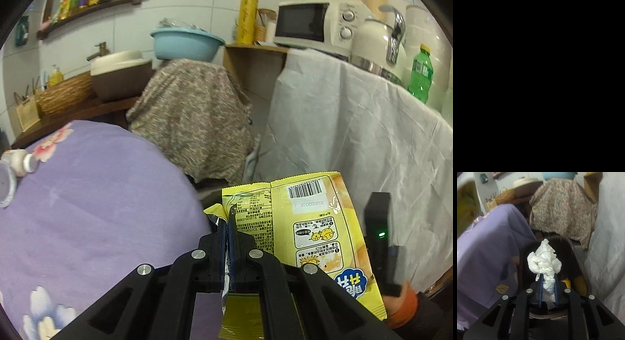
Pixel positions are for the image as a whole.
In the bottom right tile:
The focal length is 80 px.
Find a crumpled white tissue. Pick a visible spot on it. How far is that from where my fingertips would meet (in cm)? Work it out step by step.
Where the fingertips would meet: at (549, 277), depth ≈ 12.9 cm
Crumpled white tissue: at (544, 261), depth ≈ 11.2 cm
Ahead = object depth − fingertip depth = 11.2 − 12.9 = -1.7 cm
Right of the fingertips ≈ -0.6 cm
Down from the fingertips ≈ -2.9 cm
Distance = √(ahead² + right² + down²) = √((-1.7)² + (-0.6)² + (-2.9)²) = 3.4 cm
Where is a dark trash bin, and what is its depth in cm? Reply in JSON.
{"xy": [565, 252], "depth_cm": 35.2}
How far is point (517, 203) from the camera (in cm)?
56.6
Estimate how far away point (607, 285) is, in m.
0.258
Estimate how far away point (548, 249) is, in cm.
12.8
